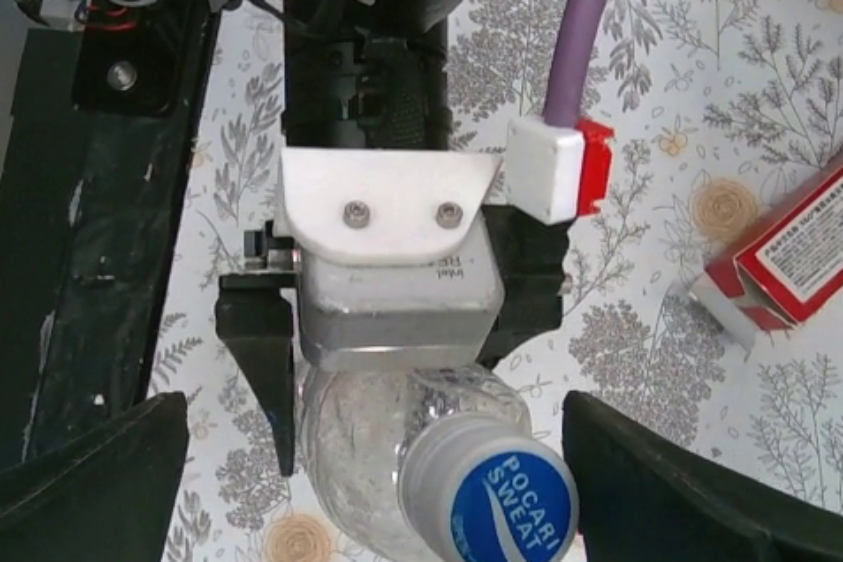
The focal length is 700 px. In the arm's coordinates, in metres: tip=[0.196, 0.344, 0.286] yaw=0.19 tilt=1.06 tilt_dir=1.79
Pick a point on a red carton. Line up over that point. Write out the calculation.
Red carton: at (835, 223)
Where the gripper would land: (379, 416)
Offset right in the image ~ 0.236 m
Offset up in the image ~ 0.114 m
Image right, in the arm's axes = (cos(yaw), sin(yaw)) = (cos(0.19), sin(0.19)) = (0.982, 0.189)
Image up, in the arm's axes = (-sin(yaw), cos(yaw)) = (-0.189, 0.982)
Move = offset right * image right + offset up * image up = 0.236 * (0.982, 0.189) + 0.114 * (-0.189, 0.982) = (0.210, 0.157) m
New position = tip + move = (0.196, 0.344) + (0.210, 0.157) = (0.406, 0.501) m
Distance to move = sqrt(0.210**2 + 0.157**2) = 0.262 m
Lined up to begin with (within 0.02 m)? 0.262 >= 0.02, so no
